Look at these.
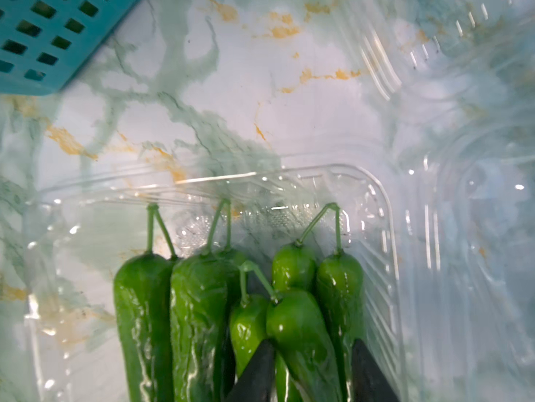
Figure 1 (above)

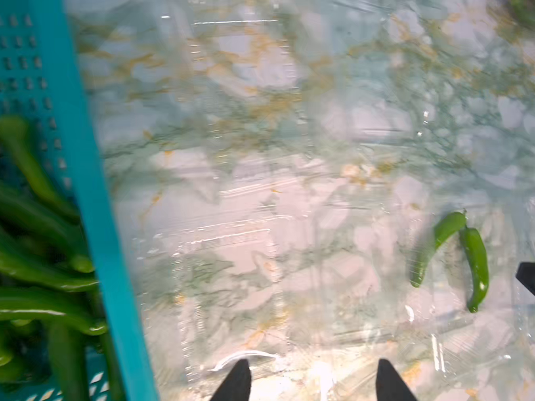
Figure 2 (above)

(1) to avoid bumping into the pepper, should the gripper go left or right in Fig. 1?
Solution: right
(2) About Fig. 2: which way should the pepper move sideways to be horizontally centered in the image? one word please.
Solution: right
